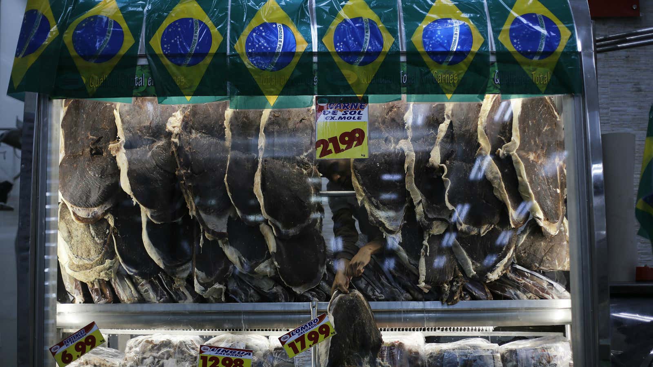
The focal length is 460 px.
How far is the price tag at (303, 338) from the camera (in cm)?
241.0
